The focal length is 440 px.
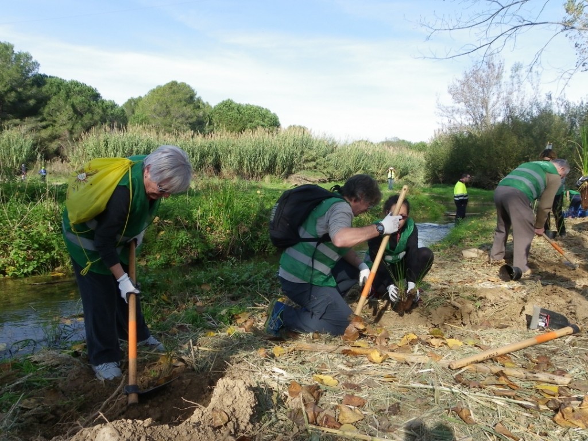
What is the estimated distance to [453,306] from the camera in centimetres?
442

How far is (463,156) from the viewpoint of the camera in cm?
2839

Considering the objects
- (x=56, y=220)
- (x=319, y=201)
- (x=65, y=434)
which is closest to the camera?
(x=65, y=434)

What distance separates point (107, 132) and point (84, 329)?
13.3 meters

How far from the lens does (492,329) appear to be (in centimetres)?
393

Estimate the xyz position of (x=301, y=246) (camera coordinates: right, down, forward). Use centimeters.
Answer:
(7, 23, 379)

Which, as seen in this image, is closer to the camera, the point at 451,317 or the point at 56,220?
the point at 451,317

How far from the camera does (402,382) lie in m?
2.87

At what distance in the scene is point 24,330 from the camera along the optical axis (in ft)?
16.7

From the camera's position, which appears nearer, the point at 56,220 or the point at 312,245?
the point at 312,245

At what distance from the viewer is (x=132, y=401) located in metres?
2.65

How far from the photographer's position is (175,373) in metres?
3.09

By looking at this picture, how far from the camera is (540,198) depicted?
627 centimetres

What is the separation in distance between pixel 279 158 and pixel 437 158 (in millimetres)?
13577

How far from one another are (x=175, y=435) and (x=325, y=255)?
2044 mm

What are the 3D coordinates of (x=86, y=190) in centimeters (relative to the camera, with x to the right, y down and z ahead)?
(-135, -20, 285)

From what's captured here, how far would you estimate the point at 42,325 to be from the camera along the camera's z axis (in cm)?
515

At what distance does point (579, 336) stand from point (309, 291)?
2278 mm

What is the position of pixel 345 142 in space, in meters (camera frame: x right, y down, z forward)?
(3.04, -4.64, 26.00)

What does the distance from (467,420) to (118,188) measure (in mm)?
2534

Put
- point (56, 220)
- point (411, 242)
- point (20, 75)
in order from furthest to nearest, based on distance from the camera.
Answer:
point (20, 75), point (56, 220), point (411, 242)

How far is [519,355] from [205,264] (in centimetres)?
614

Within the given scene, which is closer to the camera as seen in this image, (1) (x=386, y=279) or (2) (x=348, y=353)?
(2) (x=348, y=353)
